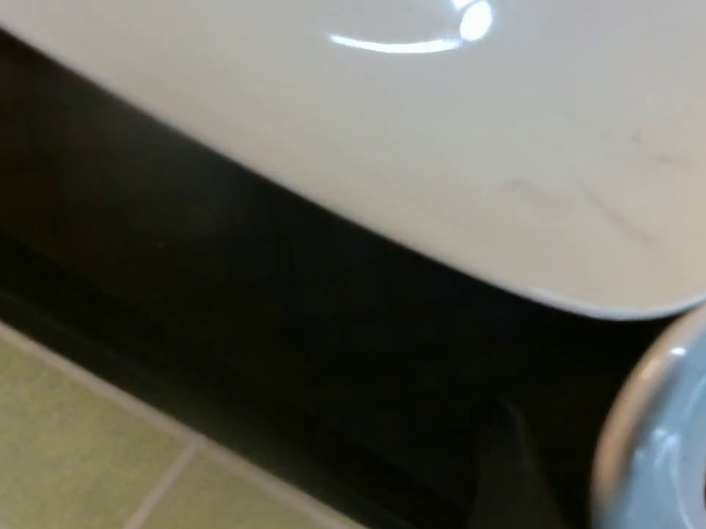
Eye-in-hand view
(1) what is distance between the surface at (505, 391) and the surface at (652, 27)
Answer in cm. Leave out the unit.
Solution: 7.8
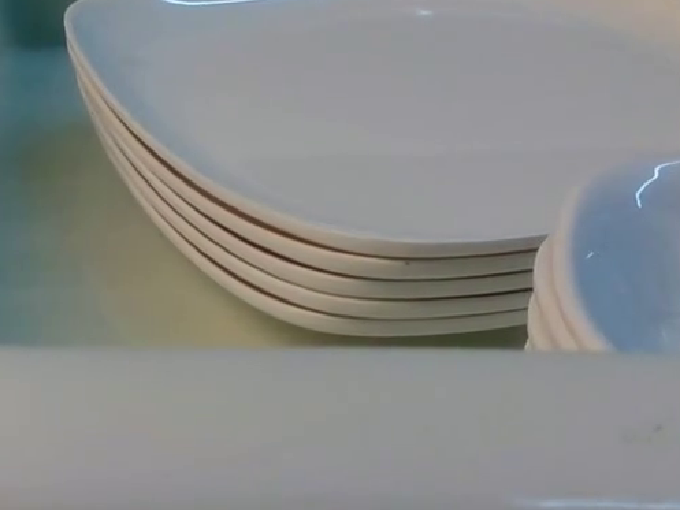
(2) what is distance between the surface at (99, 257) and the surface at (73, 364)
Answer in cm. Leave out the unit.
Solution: 30.5
